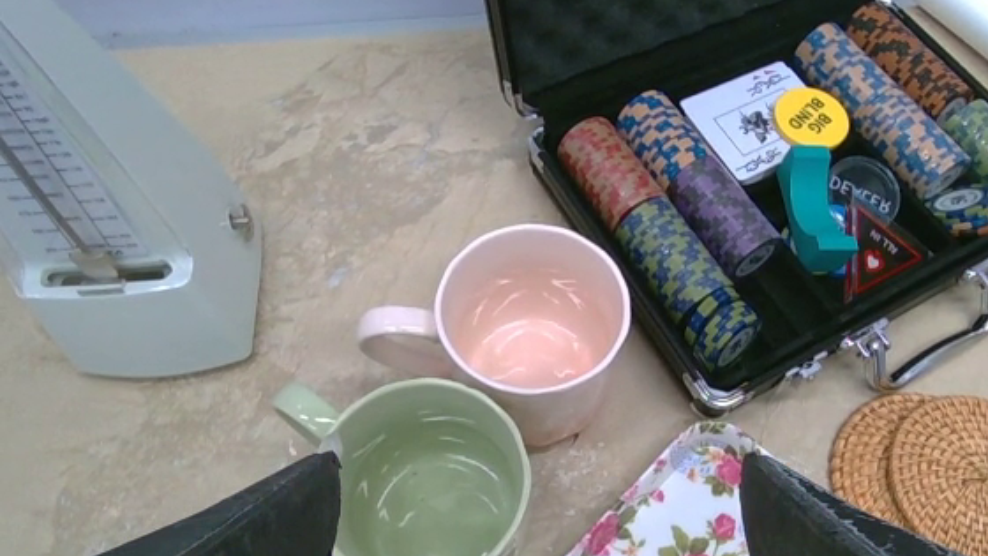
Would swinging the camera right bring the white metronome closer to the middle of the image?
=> No.
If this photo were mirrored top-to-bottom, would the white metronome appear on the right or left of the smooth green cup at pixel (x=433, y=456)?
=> Left.
